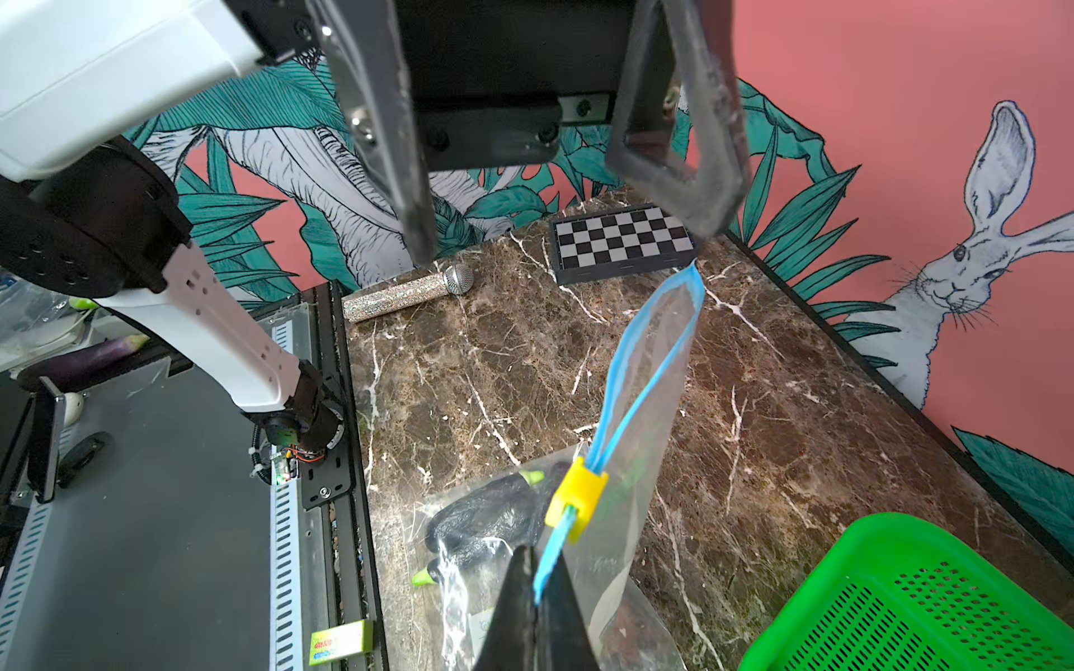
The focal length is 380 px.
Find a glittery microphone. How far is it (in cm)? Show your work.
Pixel: (367, 306)
Endpoints: (344, 313), (472, 274)
Apparent span = sqrt((472 - 344)^2 + (313 - 274)^2) = 134 px
Real span ≈ 23.7 cm
Distance = focal length * real span / apparent span = 380 * 23.7 / 134 = 67.2 cm
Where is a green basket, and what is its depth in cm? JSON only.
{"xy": [904, 602], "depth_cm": 38.4}
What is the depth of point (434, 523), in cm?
46.3
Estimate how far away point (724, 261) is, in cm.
65.5
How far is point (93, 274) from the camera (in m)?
0.266
